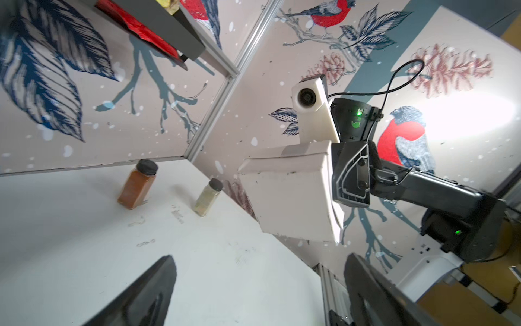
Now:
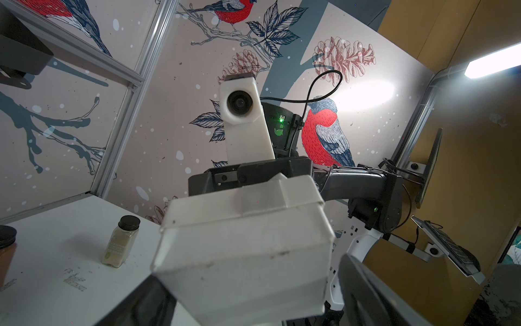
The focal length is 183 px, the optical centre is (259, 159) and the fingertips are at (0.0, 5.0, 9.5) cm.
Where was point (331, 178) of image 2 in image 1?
[410, 177]
